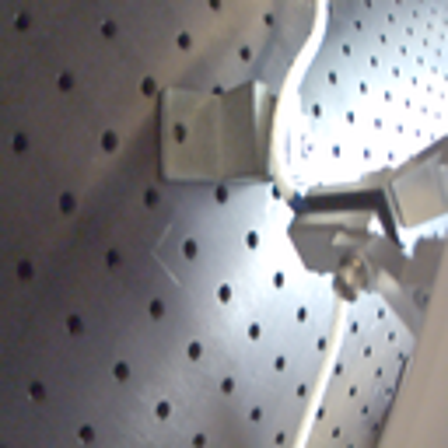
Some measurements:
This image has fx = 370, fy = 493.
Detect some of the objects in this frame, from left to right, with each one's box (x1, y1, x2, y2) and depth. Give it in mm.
- perforated metal panel: [0, 0, 448, 448], 141 mm
- metal bracket: [161, 80, 273, 182], 154 mm
- white cable: [270, 0, 329, 203], 144 mm

